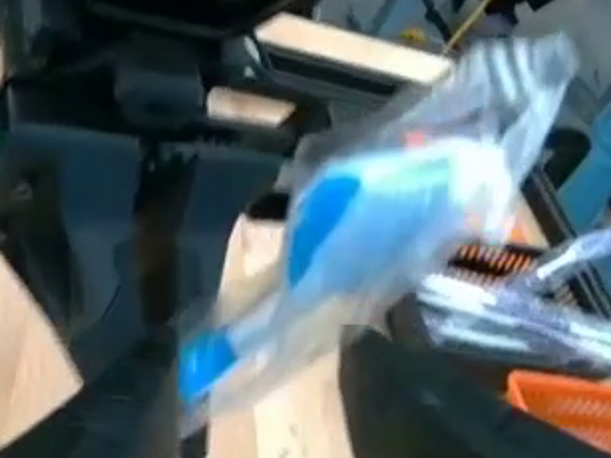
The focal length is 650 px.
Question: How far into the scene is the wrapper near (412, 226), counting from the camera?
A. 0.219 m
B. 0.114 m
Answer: B

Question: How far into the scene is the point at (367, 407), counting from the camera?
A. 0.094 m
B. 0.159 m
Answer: A

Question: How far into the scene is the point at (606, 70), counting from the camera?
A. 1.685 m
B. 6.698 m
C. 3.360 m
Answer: C

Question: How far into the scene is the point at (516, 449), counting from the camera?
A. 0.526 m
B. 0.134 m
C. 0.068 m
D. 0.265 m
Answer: C

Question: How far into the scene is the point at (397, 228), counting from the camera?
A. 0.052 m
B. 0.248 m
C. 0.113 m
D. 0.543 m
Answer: C

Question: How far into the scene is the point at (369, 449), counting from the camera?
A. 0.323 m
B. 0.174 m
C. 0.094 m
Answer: C

